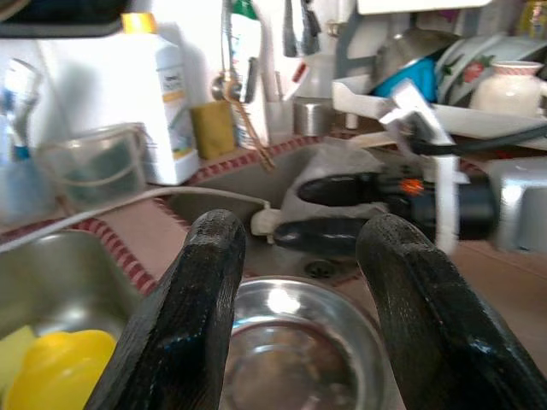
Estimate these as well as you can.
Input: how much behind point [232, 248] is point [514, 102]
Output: 15.6 in.
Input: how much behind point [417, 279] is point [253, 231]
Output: 21.4 in.
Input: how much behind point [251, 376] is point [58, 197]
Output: 8.6 in.
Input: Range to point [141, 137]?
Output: 18.1 in.
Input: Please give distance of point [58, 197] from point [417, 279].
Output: 19.3 in.
